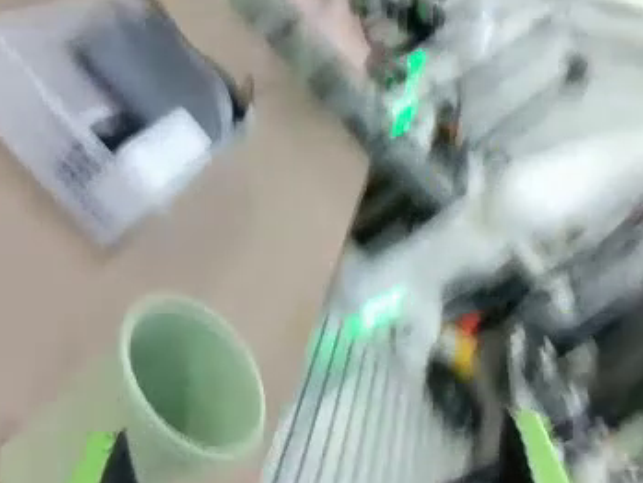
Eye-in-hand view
Measured in 3D, the distance from the point at (50,305) to the point at (332,50) is 1627 mm.
The 3D distance between the point at (572,408) and the point at (146,198) comes to 1107 mm.
In the comparison between the point at (572,408) and the point at (50,305), the closer to the camera is the point at (50,305).
As the crow flies, the point at (625,190) to the point at (419,347) is 429 mm.
Between the point at (625,190) and the point at (332,50), the one more in the foreground is the point at (625,190).
